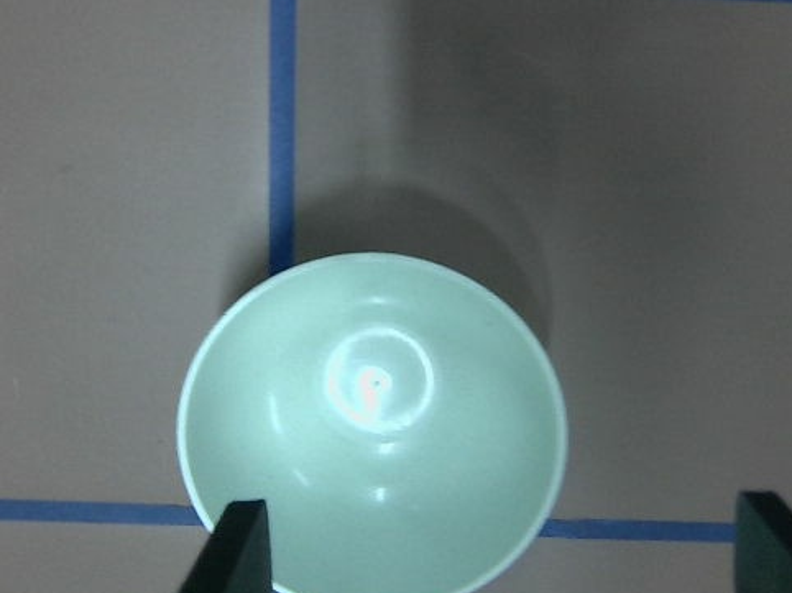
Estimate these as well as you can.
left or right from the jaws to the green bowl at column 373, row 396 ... left
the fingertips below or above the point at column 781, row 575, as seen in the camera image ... above
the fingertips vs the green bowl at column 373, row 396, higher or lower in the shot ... lower
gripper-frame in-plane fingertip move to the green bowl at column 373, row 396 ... left: 4 cm; down: 2 cm
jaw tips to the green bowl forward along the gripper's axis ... 15 cm
